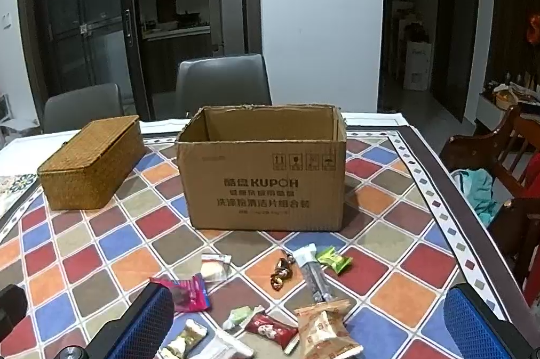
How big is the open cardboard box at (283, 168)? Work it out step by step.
True size ≈ 23.0 cm
Edges: (177, 168), (345, 168)
Size in pixels = 345 - 177 = 168 px
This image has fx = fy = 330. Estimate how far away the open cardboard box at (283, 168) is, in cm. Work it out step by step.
Depth = focal length × true size / size in pixels = 330 × 23.0 / 168 = 45.2 cm
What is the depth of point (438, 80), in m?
3.379
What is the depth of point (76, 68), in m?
1.597
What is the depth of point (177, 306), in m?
0.364
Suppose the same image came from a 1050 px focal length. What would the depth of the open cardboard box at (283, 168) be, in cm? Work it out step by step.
Depth = focal length × true size / size in pixels = 1050 × 23.0 / 168 = 143.8 cm
